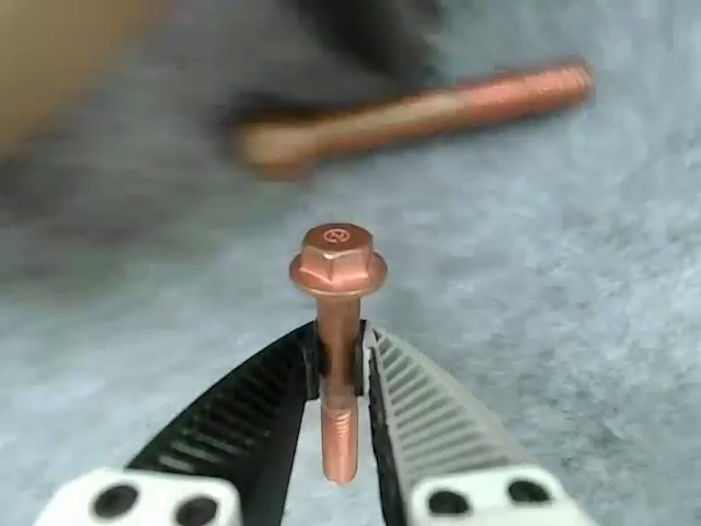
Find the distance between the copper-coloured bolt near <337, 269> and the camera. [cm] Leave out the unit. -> 10.4
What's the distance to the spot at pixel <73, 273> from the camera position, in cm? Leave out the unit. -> 13.6
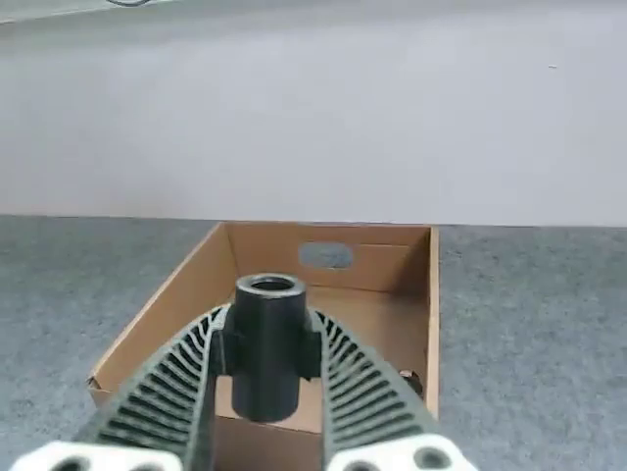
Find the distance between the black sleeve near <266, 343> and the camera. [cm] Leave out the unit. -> 10.8
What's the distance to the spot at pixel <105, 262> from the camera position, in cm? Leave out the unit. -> 49.0
